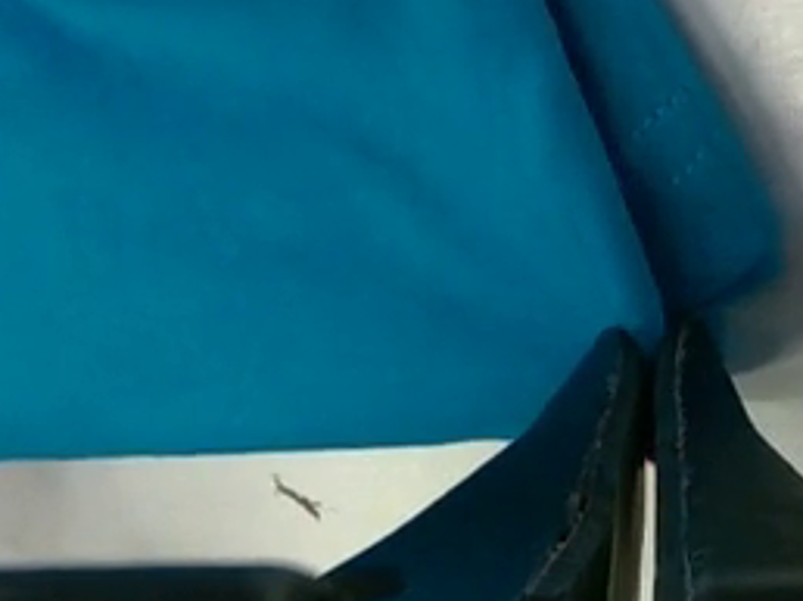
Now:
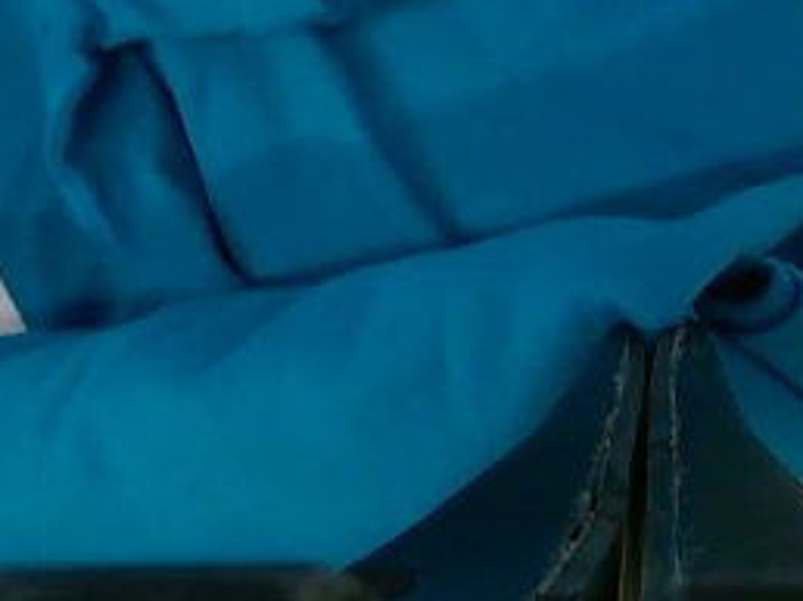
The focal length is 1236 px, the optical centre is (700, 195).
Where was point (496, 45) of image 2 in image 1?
out of view
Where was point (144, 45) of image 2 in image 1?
out of view
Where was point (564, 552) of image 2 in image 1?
on the gripper
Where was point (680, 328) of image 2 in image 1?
on the gripper
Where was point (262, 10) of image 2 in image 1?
out of view
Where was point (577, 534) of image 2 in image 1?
on the gripper
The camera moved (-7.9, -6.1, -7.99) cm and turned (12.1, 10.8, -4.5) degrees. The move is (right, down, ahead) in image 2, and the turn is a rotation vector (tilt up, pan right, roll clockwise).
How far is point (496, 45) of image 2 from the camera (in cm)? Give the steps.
Match in image 1: out of view, so can't triangulate
Depth by eye: about 22.3 cm
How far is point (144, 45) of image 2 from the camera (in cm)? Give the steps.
Match in image 1: out of view, so can't triangulate
Depth by eye: about 24.5 cm
